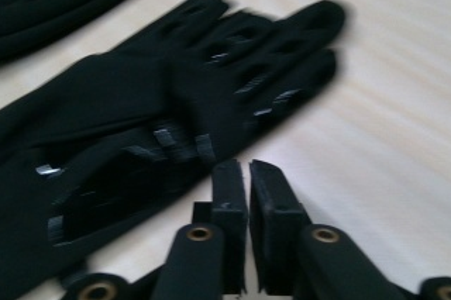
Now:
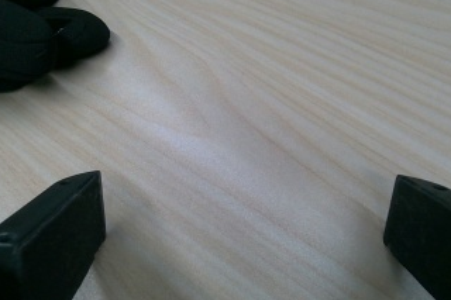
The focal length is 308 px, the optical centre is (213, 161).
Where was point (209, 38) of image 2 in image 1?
out of view
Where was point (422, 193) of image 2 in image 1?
on the gripper
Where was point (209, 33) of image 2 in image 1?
out of view
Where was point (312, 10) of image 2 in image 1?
out of view
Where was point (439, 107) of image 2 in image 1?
out of view
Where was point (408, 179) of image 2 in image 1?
on the gripper
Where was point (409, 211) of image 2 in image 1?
on the gripper
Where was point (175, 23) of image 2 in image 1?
out of view
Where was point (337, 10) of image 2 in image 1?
out of view
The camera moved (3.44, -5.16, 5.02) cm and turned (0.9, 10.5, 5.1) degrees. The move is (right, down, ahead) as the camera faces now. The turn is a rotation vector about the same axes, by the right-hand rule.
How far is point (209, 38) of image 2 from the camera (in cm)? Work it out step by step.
Same point in image 1: out of view, so can't triangulate
Depth ≈ 14.2 cm
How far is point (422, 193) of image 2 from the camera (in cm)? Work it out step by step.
Same point in image 1: it moves with the camera, so can't triangulate
Depth ≈ 7.4 cm
